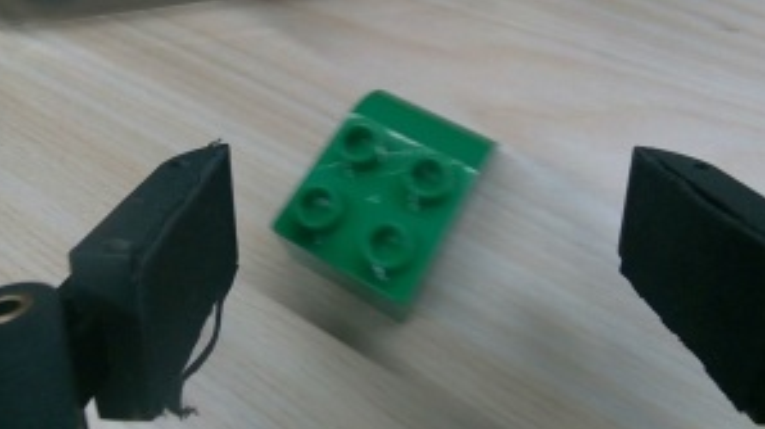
narrower than 2 centimetres, the glossy green plastic building brick at column 365, row 217?
No.
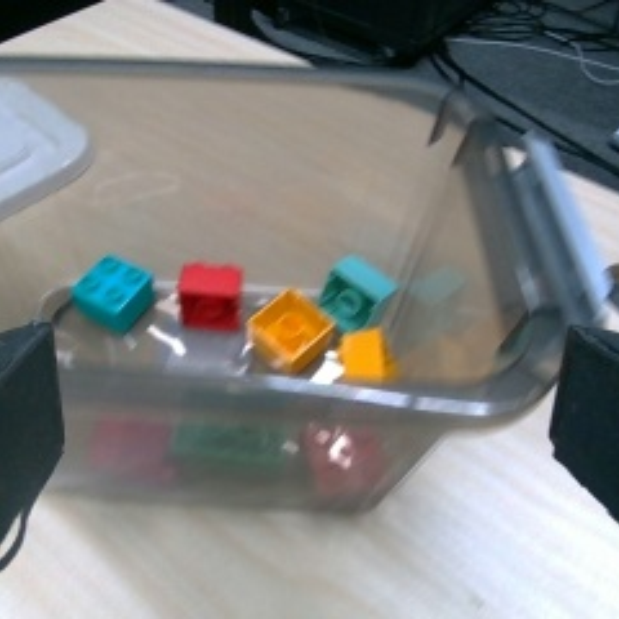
narrower than 5.3 centimetres, the orange-yellow brick at column 290, row 328?
Yes.
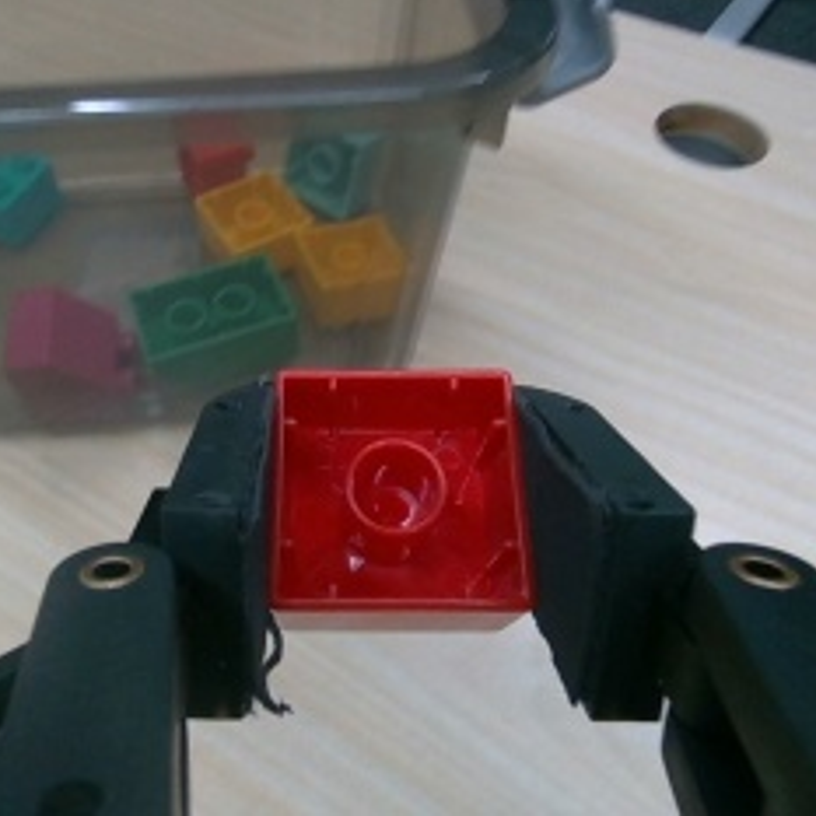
narrower than 6 centimetres, the orange block at column 253, row 215?
Yes.
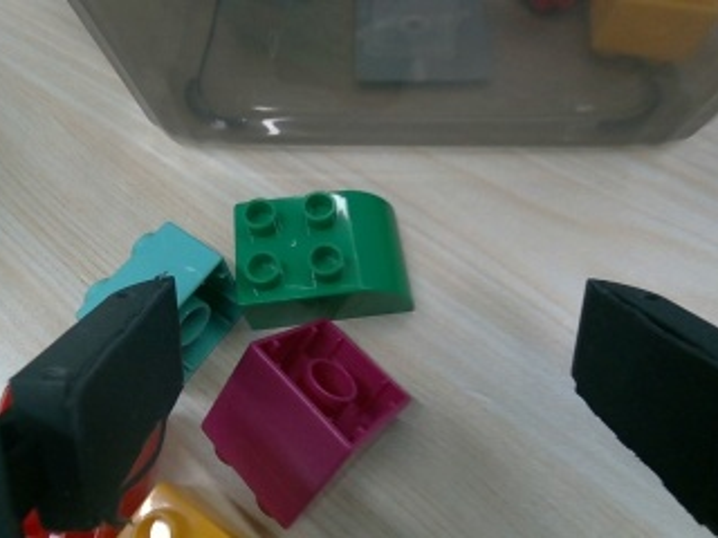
narrower than 2.3 centimetres, the magenta plastic building brick at column 308, row 400?
No.
